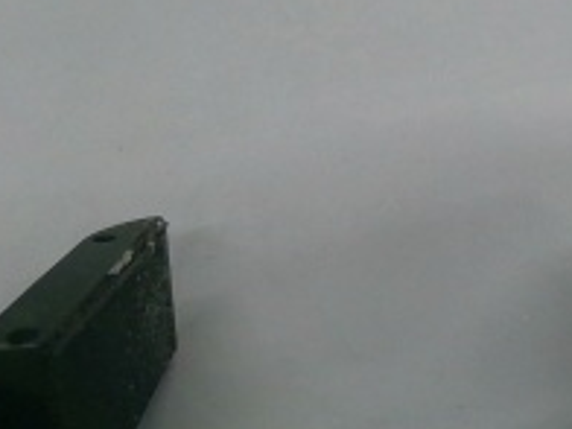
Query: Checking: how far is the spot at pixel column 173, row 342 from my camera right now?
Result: 111 mm
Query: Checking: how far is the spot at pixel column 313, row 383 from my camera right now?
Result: 107 mm
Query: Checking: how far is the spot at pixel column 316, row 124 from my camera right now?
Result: 132 mm
